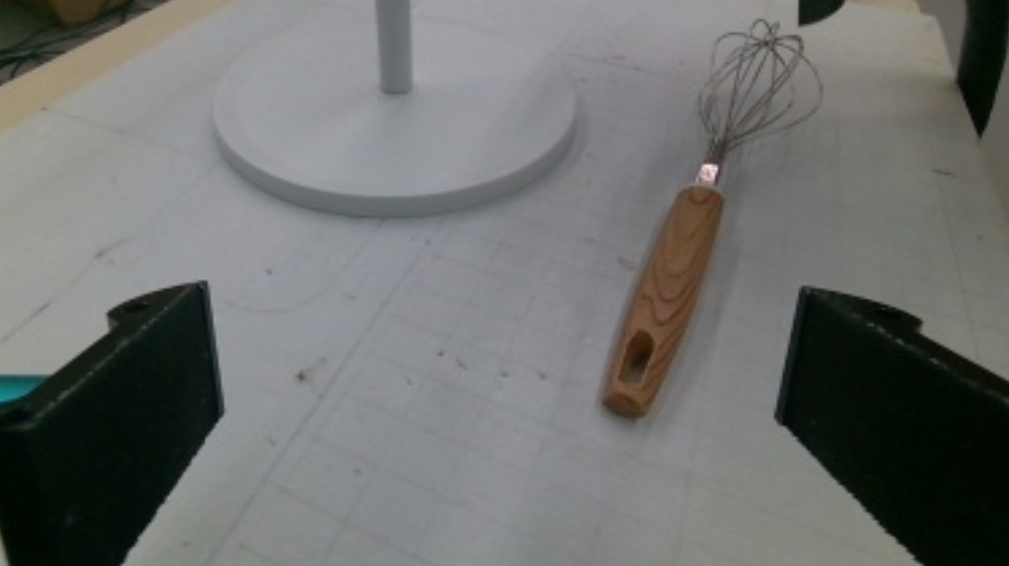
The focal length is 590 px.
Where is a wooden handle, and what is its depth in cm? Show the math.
Position in the image: (659, 308)
Opposite edges: (637, 288), (692, 311)
Size in the image = √((692 − 637)² + (311 − 288)²) = 60 px
Actual size ≈ 2.2 cm
Depth = focal length × actual size ÷ size in the image = 590 × 2.2 ÷ 60 = 21.6 cm
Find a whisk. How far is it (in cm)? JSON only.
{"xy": [756, 92], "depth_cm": 37.7}
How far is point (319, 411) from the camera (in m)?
0.205
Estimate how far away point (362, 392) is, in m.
0.211
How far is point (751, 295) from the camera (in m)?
0.251
